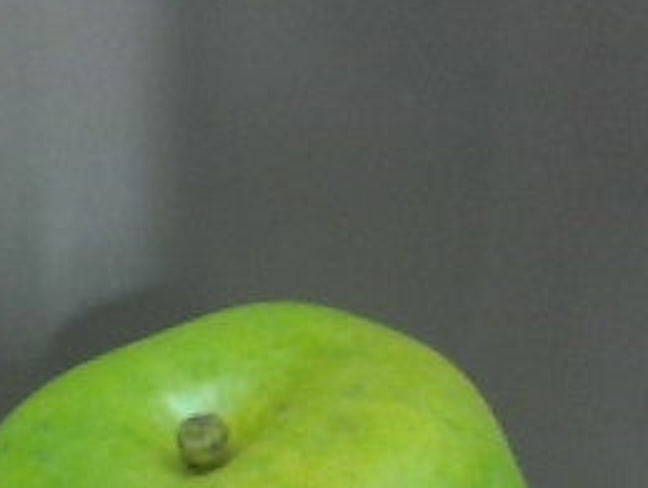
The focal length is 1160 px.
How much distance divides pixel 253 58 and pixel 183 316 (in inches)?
1.80

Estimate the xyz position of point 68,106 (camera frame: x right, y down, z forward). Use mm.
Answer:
(-43, -23, 194)

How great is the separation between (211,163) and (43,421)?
59mm

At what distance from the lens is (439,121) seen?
203 mm

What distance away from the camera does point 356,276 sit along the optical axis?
0.664 ft

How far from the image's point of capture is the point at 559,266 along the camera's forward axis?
207 millimetres

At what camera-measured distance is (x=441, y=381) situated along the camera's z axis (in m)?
0.163

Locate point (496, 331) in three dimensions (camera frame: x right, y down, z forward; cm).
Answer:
(3.0, 1.5, 20.7)

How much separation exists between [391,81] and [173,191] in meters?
0.042

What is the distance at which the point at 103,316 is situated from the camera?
0.648 ft

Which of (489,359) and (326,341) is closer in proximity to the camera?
(326,341)

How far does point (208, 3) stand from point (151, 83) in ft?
0.054

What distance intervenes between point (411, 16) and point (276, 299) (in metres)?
0.053

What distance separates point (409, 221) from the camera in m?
0.203

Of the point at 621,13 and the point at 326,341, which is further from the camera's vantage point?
the point at 621,13

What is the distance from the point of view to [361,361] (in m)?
0.162

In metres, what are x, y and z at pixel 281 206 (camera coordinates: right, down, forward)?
(-0.007, -0.006, 0.200)

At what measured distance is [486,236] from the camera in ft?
0.673

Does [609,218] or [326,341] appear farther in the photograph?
[609,218]

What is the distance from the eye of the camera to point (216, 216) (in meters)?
0.199
